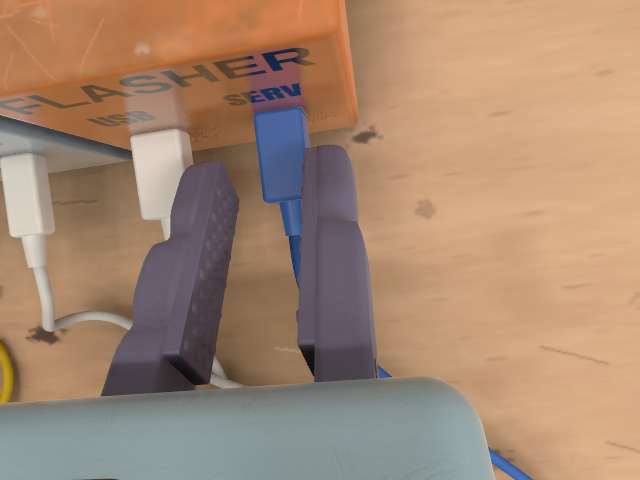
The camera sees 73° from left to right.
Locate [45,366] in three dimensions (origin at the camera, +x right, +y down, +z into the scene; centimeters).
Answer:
(-11.5, 5.3, 18.2)

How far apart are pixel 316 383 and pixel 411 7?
144mm

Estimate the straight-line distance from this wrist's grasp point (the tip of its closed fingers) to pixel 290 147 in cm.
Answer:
1.0

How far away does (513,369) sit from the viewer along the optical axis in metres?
0.16

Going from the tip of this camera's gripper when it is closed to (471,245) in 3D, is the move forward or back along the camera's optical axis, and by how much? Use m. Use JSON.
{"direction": "forward", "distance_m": 0.040}

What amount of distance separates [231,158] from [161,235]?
42 millimetres

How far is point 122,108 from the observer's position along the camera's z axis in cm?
10.5

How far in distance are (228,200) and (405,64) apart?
0.09m

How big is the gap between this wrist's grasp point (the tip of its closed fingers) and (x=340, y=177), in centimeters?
1.8

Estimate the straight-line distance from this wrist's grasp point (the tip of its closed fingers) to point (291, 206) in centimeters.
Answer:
1.3

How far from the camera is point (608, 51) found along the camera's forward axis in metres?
0.15

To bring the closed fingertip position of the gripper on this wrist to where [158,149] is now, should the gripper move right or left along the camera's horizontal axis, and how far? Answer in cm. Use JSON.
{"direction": "left", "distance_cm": 4.4}

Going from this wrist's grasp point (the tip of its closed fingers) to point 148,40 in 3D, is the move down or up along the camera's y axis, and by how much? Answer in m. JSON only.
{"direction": "up", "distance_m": 0.018}

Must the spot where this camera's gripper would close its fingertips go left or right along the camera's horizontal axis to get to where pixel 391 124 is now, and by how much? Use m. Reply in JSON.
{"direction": "right", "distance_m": 0.030}

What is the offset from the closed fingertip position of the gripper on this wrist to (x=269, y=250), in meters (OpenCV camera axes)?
(-0.016, 0.023, 0.050)

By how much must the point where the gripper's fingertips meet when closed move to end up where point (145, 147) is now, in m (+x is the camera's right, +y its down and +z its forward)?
(-0.048, -0.009, 0.011)

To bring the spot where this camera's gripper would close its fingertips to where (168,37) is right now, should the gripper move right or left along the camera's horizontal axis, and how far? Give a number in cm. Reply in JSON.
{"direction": "left", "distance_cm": 2.5}

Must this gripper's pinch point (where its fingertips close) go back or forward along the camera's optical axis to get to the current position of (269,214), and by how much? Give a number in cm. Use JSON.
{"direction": "forward", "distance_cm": 4.9}

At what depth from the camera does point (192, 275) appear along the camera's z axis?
3.58 inches

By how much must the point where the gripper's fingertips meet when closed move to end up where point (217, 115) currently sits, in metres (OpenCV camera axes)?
(-0.025, -0.016, 0.004)
